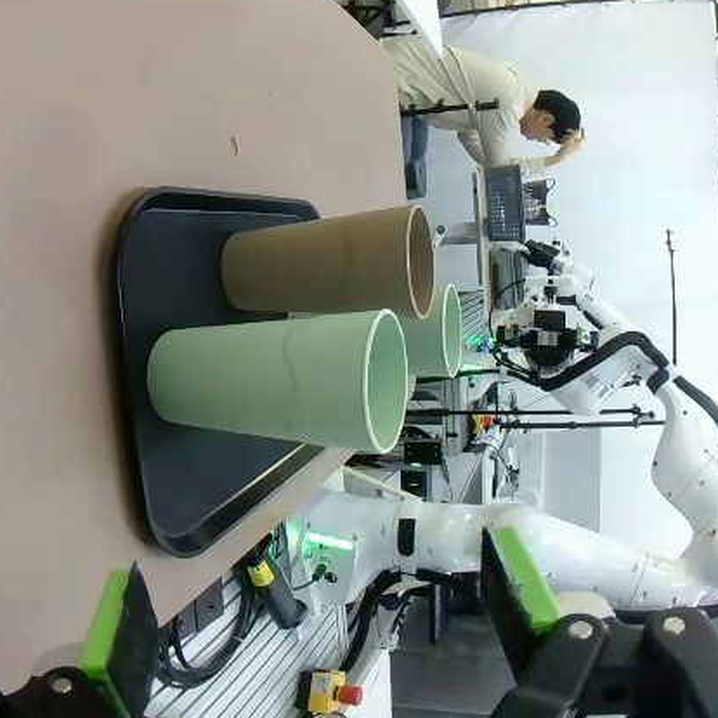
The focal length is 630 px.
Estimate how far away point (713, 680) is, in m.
0.067
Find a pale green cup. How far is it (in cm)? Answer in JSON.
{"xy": [321, 378], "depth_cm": 35.2}
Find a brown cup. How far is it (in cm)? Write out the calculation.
Location: (363, 261)
Opposite edges: (222, 261), (432, 261)
Size in pixels = 432 - 222 = 210 px
Real size ≈ 16.0 cm
Distance = focal length × real size / size in pixels = 630 × 16.0 / 210 = 48.0 cm
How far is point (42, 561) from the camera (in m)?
0.308
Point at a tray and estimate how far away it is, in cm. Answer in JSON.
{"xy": [196, 477], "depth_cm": 44.9}
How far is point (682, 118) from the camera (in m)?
2.939
